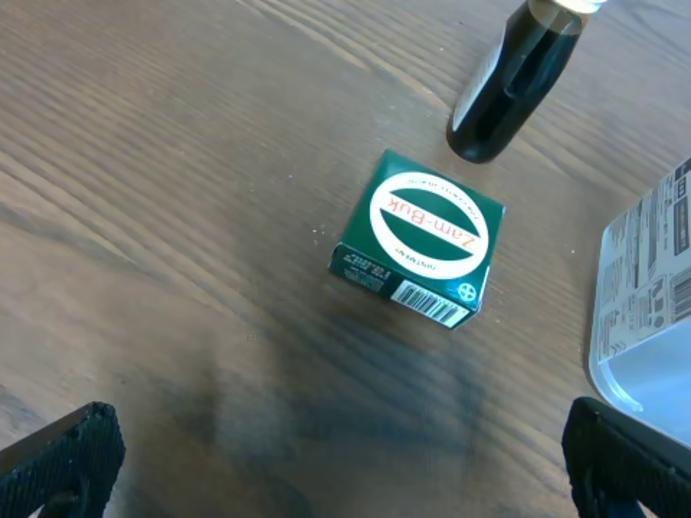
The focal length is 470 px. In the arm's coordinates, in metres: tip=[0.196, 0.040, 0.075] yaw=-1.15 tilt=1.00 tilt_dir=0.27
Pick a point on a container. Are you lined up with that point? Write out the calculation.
Container: at (688, 361)
Where the gripper would land if lowered straight down: (270, 471)
Error right in the image ≈ 0.137 m
Error up in the image ≈ 0.033 m
Image right, in the arm's axes = (cos(yaw), sin(yaw)) = (cos(-1.15), sin(-1.15)) = (0.408, -0.913)
Image up, in the arm's axes = (-sin(yaw), cos(yaw)) = (0.913, 0.408)
Move = error right * image right + error up * image up = 0.137 * (0.408, -0.913) + 0.033 * (0.913, 0.408) = (0.086, -0.112) m
New position = tip + move = (0.196, 0.040) + (0.086, -0.112) = (0.282, -0.072) m
Length of the move = sqrt(0.086^2 + (-0.112)^2) = 0.141 m
Lined up (within 0.02 m)? 0.141 >= 0.02, so no
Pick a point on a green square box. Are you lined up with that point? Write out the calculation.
Green square box: at (412, 252)
Where the gripper would land if lowered straight down: (270, 471)
Error right in the image ≈ 0.051 m
Error up in the image ≈ 0.084 m
Image right, in the arm's axes = (cos(yaw), sin(yaw)) = (cos(-1.15), sin(-1.15)) = (0.408, -0.913)
Image up, in the arm's axes = (-sin(yaw), cos(yaw)) = (0.913, 0.408)
Move = error right * image right + error up * image up = 0.051 * (0.408, -0.913) + 0.084 * (0.913, 0.408) = (0.098, -0.012) m
New position = tip + move = (0.196, 0.040) + (0.098, -0.012) = (0.294, 0.028) m
Length of the move = sqrt(0.098^2 + (-0.012)^2) = 0.099 m
Lined up (within 0.02 m)? 0.099 >= 0.02, so no
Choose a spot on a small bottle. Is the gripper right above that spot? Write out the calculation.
Small bottle: at (516, 78)
Where the gripper would land if lowered straight down: (270, 471)
Error right in the image ≈ 0.096 m
Error up in the image ≈ 0.166 m
Image right, in the arm's axes = (cos(yaw), sin(yaw)) = (cos(-1.15), sin(-1.15)) = (0.408, -0.913)
Image up, in the arm's axes = (-sin(yaw), cos(yaw)) = (0.913, 0.408)
Move = error right * image right + error up * image up = 0.096 * (0.408, -0.913) + 0.166 * (0.913, 0.408) = (0.191, -0.020) m
New position = tip + move = (0.196, 0.040) + (0.191, -0.020) = (0.387, 0.020) m
Length of the move = sqrt(0.191^2 + (-0.020)^2) = 0.192 m
Lined up (within 0.02 m)? 0.192 >= 0.02, so no
